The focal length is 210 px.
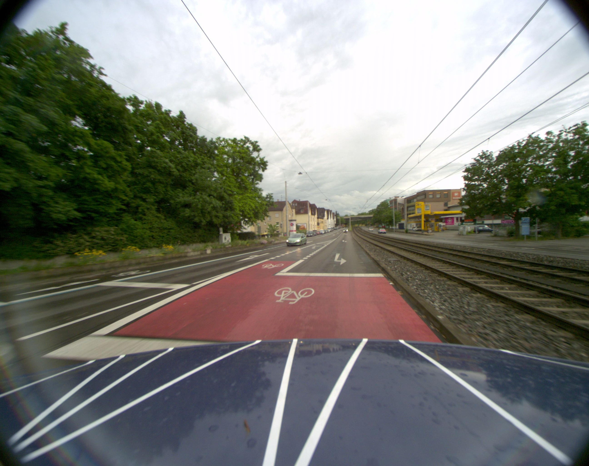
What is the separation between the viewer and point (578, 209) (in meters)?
22.0

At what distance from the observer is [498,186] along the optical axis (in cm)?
2620

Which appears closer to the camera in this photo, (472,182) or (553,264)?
(553,264)

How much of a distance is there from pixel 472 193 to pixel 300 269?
1160 inches

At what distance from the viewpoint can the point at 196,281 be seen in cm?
757

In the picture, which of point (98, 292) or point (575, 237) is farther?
point (575, 237)

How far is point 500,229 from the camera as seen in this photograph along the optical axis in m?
34.0

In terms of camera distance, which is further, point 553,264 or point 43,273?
point 553,264

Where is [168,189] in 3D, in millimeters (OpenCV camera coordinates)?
(-10728, -3880, 17459)

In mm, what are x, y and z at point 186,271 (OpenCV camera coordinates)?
(-5120, 1707, 9706)

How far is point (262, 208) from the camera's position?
28.4m

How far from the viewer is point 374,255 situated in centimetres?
1262

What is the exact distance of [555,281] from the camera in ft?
22.2

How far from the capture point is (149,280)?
8011 millimetres

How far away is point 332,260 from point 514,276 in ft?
23.1

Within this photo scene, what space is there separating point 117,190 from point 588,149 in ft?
124

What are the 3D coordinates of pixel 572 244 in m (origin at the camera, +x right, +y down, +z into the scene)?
(24.24, 0.83, 18.09)

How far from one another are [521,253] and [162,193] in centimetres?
2409

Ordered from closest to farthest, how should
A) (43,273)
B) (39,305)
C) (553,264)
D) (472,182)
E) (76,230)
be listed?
1. (39,305)
2. (43,273)
3. (553,264)
4. (76,230)
5. (472,182)

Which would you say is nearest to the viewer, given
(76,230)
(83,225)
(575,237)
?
(76,230)

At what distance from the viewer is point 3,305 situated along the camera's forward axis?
5450 millimetres

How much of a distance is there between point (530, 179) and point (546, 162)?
1.93m

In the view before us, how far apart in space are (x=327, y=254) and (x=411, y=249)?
8176 millimetres
